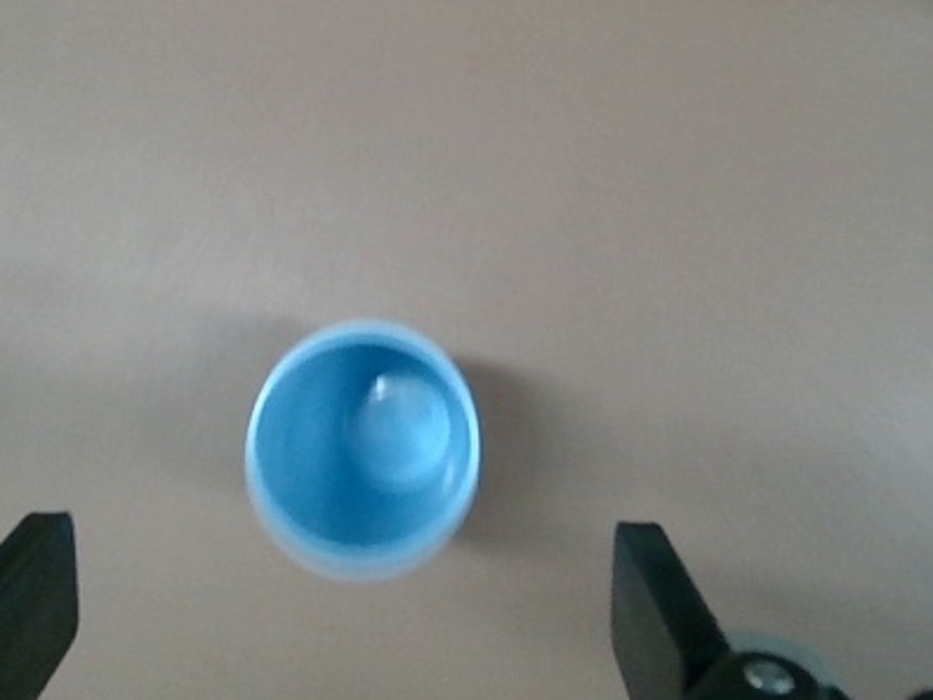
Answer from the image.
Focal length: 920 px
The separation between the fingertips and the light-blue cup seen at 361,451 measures 10 in.
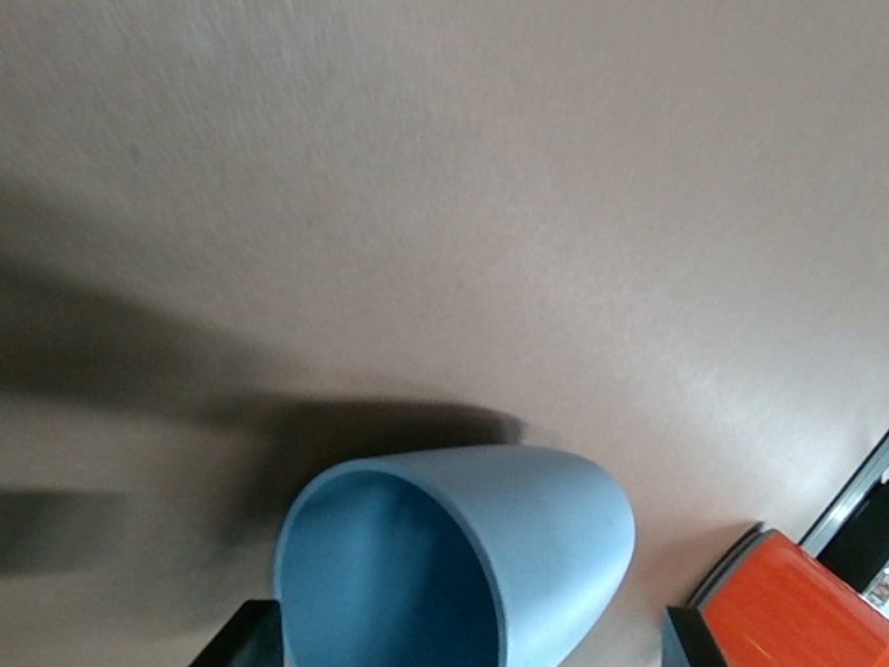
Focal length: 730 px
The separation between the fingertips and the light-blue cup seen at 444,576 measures 3 in.
